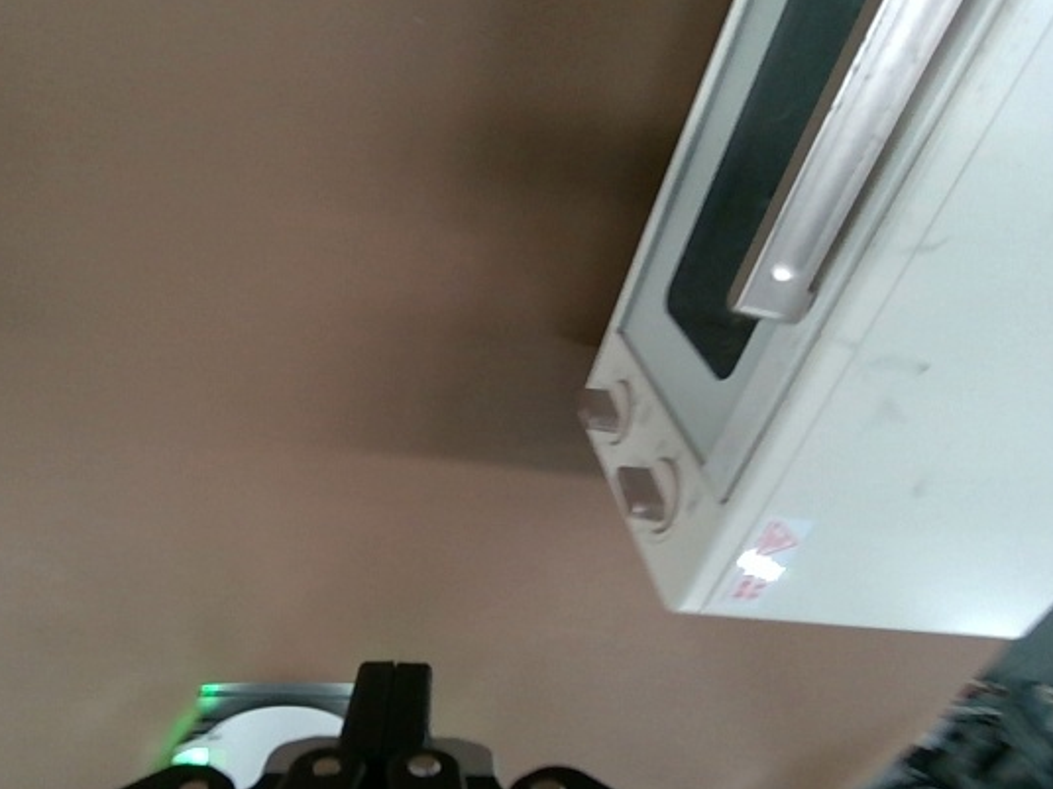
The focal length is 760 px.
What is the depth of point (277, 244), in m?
0.432
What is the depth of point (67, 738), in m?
0.659
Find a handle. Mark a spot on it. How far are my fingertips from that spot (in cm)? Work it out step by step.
Where the fingertips would meet: at (405, 692), depth ~ 15.5 cm
Handle: at (855, 148), depth ~ 24.5 cm
Ahead = object depth - fingertip depth = 24.5 - 15.5 = 9.0 cm
Right of the fingertips ~ 14.1 cm
Down from the fingertips ~ -14.6 cm
Total distance = sqrt(ahead**2 + right**2 + down**2) = sqrt(9.0**2 + 14.1**2 + (-14.6)**2) = 22.2 cm
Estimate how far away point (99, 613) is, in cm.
57.9
